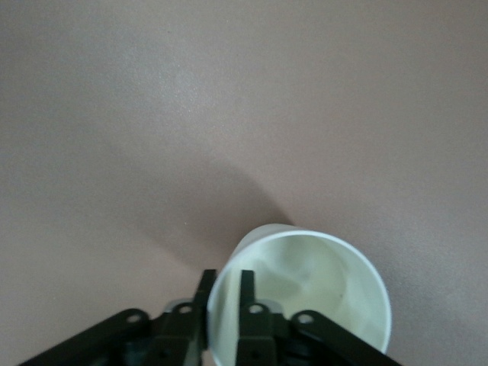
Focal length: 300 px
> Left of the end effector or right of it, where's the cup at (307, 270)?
Right
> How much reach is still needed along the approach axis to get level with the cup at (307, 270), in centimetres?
Roughly 3.1 centimetres
